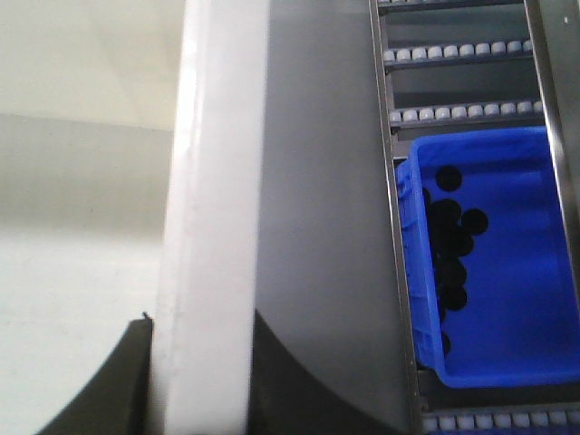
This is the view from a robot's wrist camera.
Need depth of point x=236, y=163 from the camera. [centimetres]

8.5 cm

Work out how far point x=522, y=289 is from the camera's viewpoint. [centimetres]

86.8 cm

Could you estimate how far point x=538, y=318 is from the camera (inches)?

34.3 in

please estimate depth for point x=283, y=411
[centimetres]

7.1 cm

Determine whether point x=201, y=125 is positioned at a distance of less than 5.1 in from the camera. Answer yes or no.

yes

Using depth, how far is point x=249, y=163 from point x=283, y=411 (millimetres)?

44 mm

